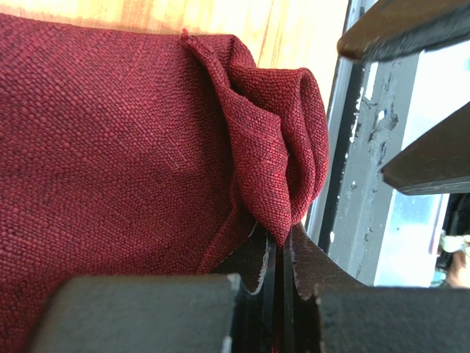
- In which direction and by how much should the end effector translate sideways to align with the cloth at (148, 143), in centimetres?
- 3.7 cm left
